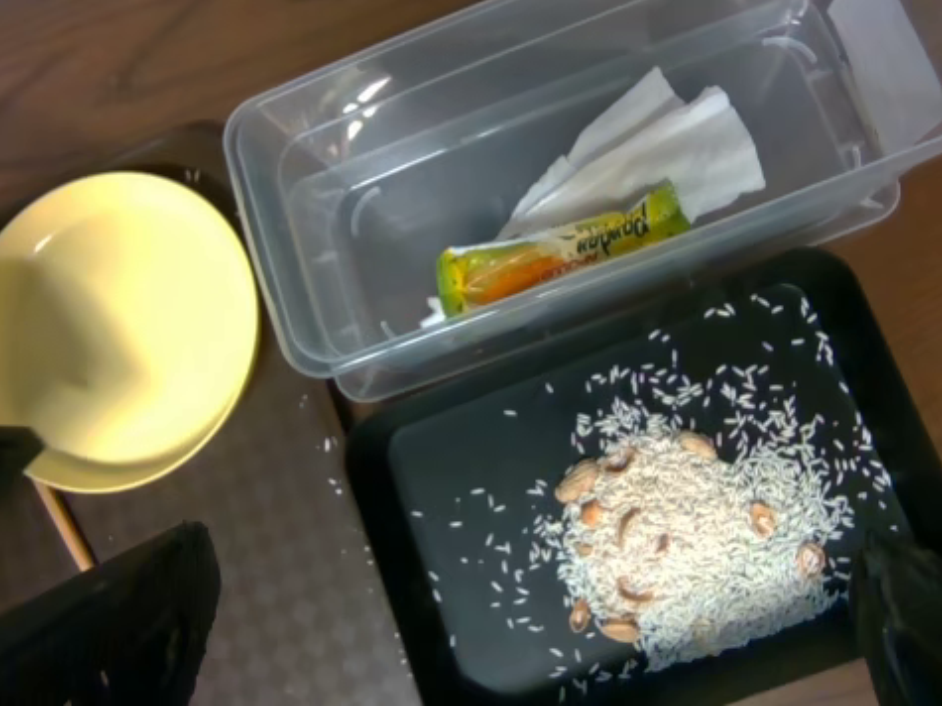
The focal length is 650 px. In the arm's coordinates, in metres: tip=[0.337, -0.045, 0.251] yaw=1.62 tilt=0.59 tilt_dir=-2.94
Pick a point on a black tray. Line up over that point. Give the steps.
Black tray: at (445, 445)
Going straight down, the gripper lands at: (577, 485)
Offset right in the picture ≈ -0.073 m
Offset up in the picture ≈ 0.021 m
Picture right, in the arm's axes = (cos(yaw), sin(yaw)) = (cos(1.62), sin(1.62)) = (-0.049, 0.999)
Picture up, in the arm's axes = (-sin(yaw), cos(yaw)) = (-0.999, -0.049)
Move = offset right · picture right + offset up · picture up = -0.073 · (-0.049, 0.999) + 0.021 · (-0.999, -0.049) = (-0.017, -0.074) m
Target = tip + move = (0.337, -0.045) + (-0.017, -0.074) = (0.320, -0.119) m
Length of the move = √((-0.017)² + (-0.074)²) = 0.076 m
Lined up already (within 0.02 m)? 0.076 ≥ 0.02, so no
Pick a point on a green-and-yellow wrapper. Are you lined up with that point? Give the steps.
Green-and-yellow wrapper: at (488, 270)
Going straight down, the gripper lands at: (577, 485)
Offset right in the picture ≈ -0.044 m
Offset up in the picture ≈ 0.109 m
Picture right, in the arm's axes = (cos(yaw), sin(yaw)) = (cos(1.62), sin(1.62)) = (-0.049, 0.999)
Picture up, in the arm's axes = (-sin(yaw), cos(yaw)) = (-0.999, -0.049)
Move = offset right · picture right + offset up · picture up = -0.044 · (-0.049, 0.999) + 0.109 · (-0.999, -0.049) = (-0.107, -0.049) m
Target = tip + move = (0.337, -0.045) + (-0.107, -0.049) = (0.230, -0.094) m
Length of the move = √((-0.107)² + (-0.049)²) = 0.118 m
Lined up (within 0.02 m)? 0.118 ≥ 0.02, so no
